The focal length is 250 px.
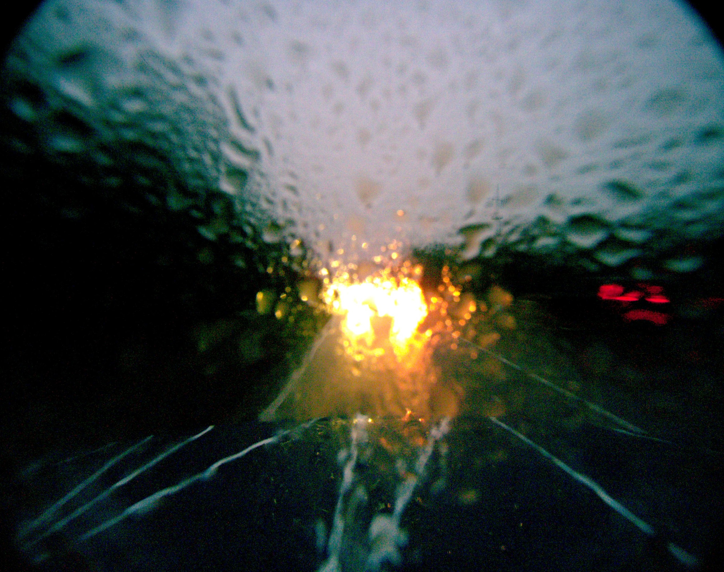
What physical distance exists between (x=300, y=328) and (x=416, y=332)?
10.1 m

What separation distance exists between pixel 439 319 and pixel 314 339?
5661mm

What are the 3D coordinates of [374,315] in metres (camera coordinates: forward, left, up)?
(13.08, -0.58, -1.38)

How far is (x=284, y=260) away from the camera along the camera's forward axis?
83.1 feet

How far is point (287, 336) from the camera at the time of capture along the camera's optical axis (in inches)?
346

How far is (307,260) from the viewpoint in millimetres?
34872

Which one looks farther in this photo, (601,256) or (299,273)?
(299,273)

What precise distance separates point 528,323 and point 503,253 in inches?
1162

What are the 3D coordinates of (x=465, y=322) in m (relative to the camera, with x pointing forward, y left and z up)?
(9.85, -3.96, -1.30)

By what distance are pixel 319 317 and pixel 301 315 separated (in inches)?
94.4

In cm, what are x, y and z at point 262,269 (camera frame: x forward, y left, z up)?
(1681, 668, 126)

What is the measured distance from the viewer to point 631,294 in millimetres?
6556

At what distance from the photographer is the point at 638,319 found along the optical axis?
639 cm

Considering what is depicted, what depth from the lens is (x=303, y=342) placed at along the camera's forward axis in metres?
8.00

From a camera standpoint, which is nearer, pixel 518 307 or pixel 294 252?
pixel 518 307

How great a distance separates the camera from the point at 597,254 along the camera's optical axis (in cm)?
2304

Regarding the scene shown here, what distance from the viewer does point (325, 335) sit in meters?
8.76

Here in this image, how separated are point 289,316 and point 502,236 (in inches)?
1109

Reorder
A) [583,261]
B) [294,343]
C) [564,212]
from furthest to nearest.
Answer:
[564,212], [583,261], [294,343]

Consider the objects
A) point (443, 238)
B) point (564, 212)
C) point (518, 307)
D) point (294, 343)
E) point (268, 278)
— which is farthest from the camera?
point (443, 238)

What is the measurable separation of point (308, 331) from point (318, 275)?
28.9m

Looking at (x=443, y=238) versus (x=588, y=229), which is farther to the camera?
(x=443, y=238)

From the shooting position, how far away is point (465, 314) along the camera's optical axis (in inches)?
493
